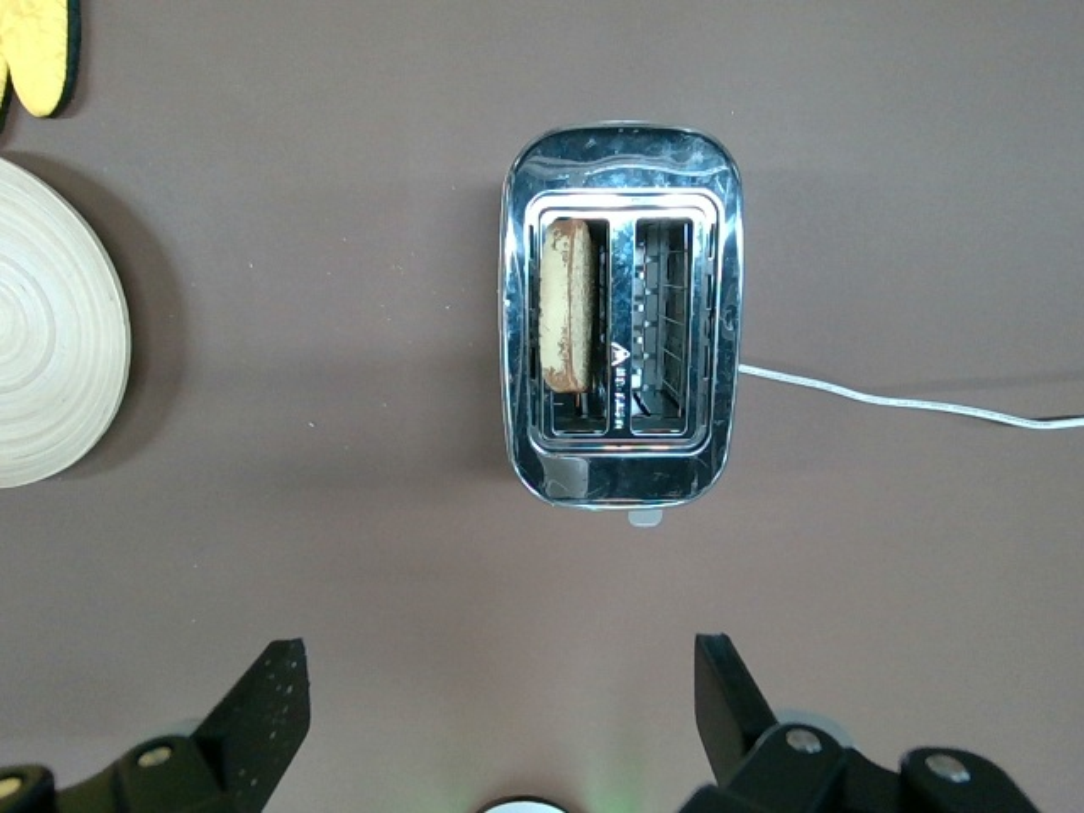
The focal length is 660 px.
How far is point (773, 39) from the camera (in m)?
0.547
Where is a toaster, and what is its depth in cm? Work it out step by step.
Position in the image: (622, 210)
Opposite edges: (621, 122), (621, 508)
Size in the image = 508 − 122 = 386 px
Physical size ≈ 24.7 cm
Depth = focal length × physical size / size in the image = 660 × 24.7 / 386 = 42.2 cm
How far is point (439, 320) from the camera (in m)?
0.600
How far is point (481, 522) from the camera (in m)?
0.639
